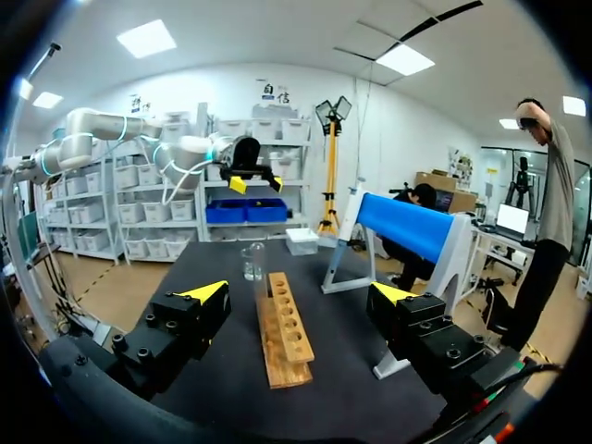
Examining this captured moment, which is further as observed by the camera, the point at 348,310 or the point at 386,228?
the point at 348,310

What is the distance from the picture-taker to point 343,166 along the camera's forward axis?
263.1 cm

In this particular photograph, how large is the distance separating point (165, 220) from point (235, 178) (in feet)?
6.521

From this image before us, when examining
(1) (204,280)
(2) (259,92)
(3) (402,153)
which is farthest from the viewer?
(3) (402,153)

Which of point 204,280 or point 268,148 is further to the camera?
point 268,148

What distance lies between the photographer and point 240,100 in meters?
2.105

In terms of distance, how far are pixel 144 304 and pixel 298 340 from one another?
1757 millimetres

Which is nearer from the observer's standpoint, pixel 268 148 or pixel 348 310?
pixel 348 310

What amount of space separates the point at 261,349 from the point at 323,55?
2788 millimetres

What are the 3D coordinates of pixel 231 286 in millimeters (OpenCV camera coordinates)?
(-193, 197, 505)

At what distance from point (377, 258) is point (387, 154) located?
1606mm

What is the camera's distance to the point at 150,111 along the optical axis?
5.902 ft

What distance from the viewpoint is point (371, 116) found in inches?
100.54

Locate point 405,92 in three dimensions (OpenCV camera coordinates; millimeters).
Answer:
(1826, -2152, 2505)

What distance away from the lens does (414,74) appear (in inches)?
73.15

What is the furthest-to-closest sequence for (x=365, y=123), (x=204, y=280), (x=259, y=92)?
(x=365, y=123), (x=259, y=92), (x=204, y=280)

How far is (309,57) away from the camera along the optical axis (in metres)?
1.917

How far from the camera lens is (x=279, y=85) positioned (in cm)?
216.3

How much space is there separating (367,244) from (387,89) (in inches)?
126.55

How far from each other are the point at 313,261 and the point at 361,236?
95.69 inches

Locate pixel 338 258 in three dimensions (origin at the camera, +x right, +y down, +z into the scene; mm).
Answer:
(90, 99, 448)

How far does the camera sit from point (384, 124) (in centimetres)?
263.4

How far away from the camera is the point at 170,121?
1.590 m
